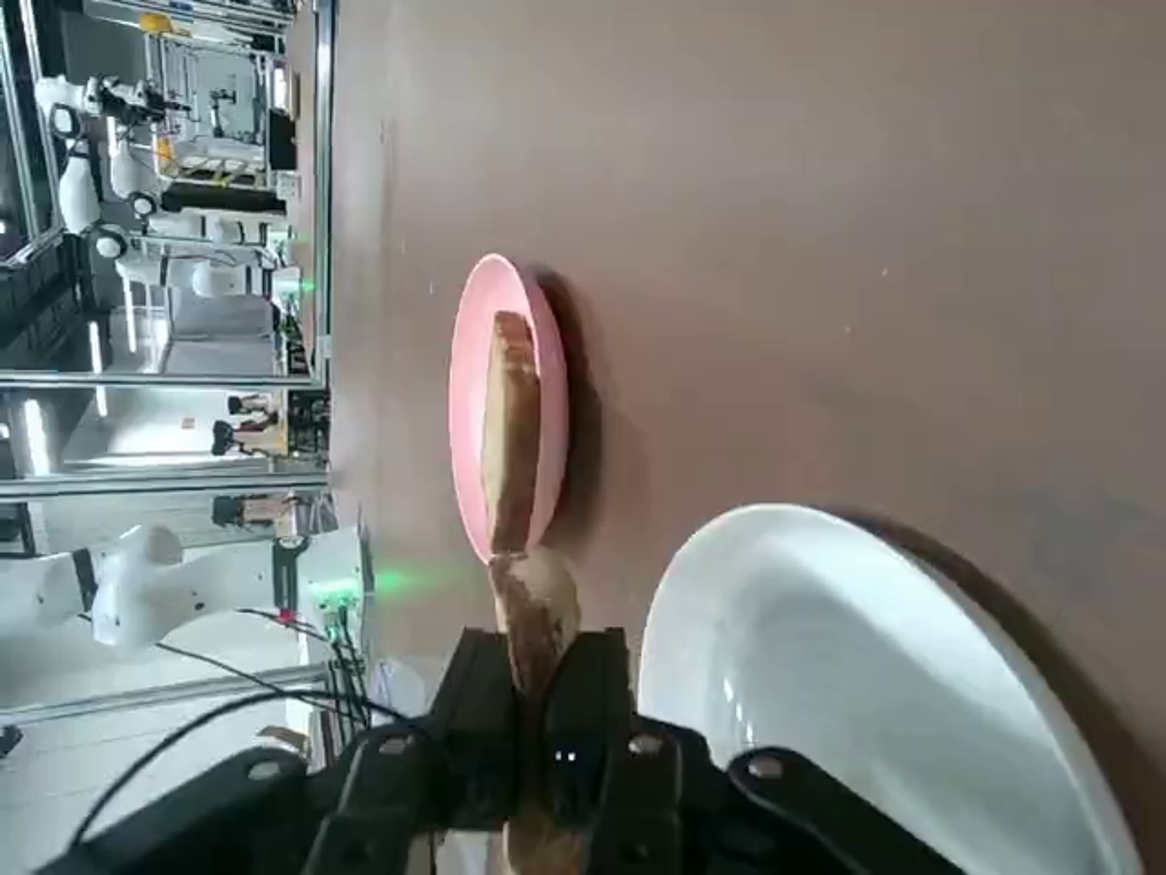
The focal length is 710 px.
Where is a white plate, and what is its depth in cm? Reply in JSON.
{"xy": [795, 637], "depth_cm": 22.9}
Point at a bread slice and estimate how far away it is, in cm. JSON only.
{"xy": [512, 427], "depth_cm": 34.4}
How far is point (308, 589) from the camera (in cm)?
119.4
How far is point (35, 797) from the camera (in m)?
4.409
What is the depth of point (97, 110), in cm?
254.5
